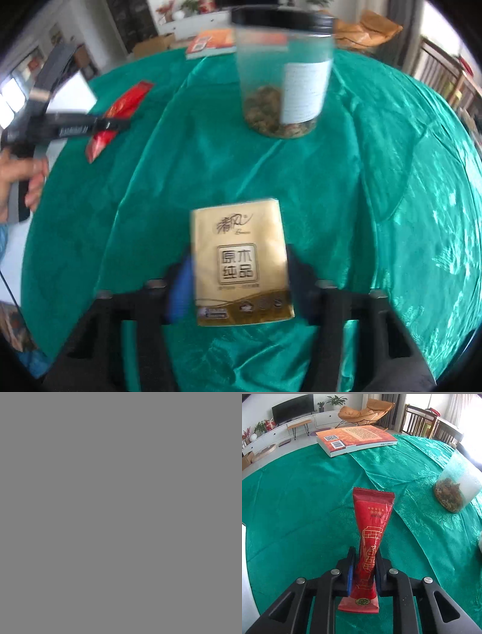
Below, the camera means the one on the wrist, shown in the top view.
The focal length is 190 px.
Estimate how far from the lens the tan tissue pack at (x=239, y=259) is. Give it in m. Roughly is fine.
0.10 m
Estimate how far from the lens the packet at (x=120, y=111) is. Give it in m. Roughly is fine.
0.19 m
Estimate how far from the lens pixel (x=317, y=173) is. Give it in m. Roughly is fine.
0.15 m
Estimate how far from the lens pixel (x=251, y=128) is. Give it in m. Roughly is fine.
0.18 m
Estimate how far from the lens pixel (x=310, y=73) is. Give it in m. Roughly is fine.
0.11 m
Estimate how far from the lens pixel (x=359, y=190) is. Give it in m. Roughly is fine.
0.13 m
